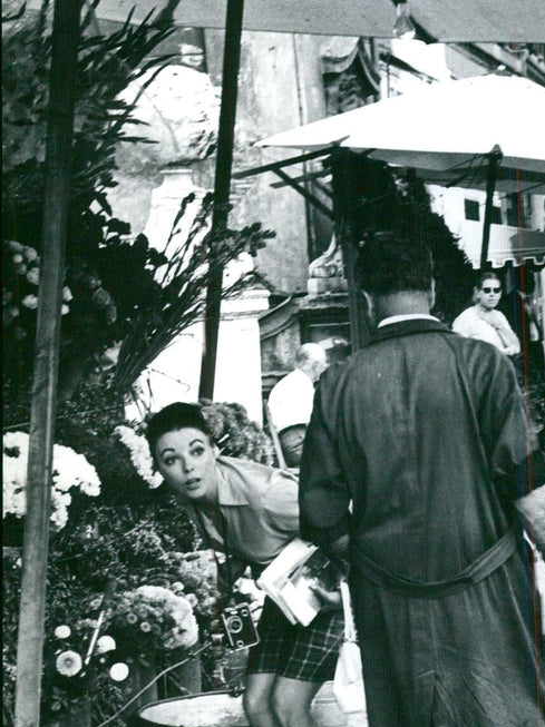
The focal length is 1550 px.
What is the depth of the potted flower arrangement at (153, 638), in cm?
448.4
